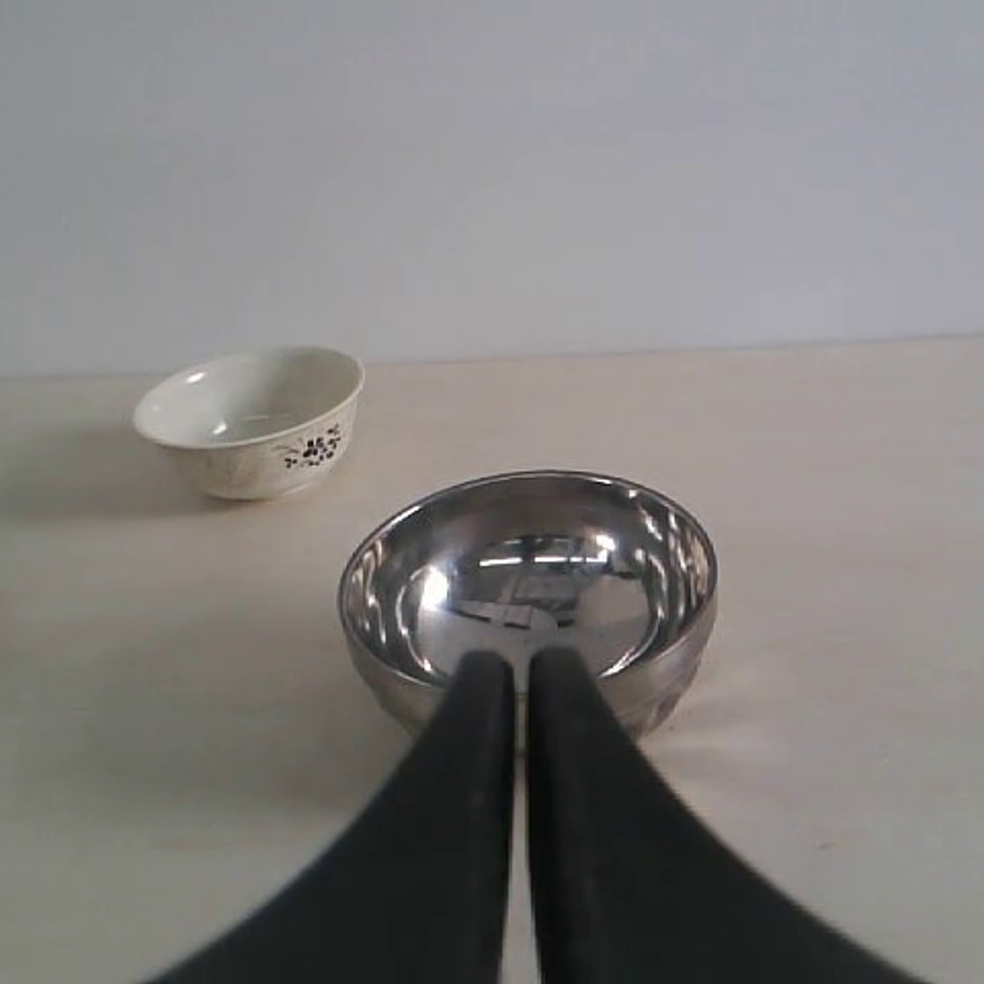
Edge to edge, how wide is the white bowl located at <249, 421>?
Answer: 0.111 metres
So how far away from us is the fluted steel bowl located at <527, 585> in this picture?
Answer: 0.404 metres
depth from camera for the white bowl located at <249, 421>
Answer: 0.612 metres
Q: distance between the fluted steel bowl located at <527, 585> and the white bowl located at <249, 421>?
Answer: 0.277 metres
